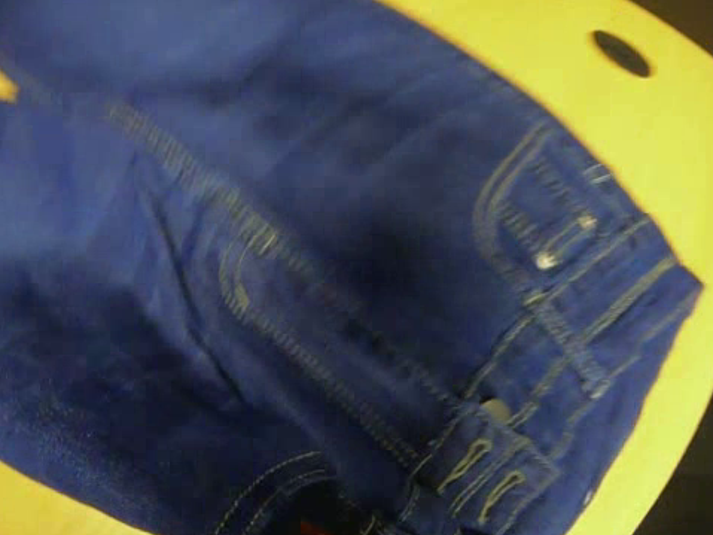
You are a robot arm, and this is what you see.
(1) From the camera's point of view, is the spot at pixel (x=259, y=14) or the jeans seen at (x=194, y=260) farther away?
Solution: That's the spot at pixel (x=259, y=14).
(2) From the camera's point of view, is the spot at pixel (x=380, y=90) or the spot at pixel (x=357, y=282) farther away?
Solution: That's the spot at pixel (x=380, y=90).
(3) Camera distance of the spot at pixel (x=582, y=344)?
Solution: I'd estimate 18.2 centimetres.
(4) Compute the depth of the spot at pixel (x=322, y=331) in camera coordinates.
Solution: 17.1 centimetres, roughly.
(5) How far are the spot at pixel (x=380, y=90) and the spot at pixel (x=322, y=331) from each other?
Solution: Looks like 13.2 centimetres.
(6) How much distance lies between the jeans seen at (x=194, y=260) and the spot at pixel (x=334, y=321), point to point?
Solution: About 6.1 centimetres, straight-line.
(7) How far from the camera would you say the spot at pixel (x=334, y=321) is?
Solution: Looks like 17.3 centimetres.
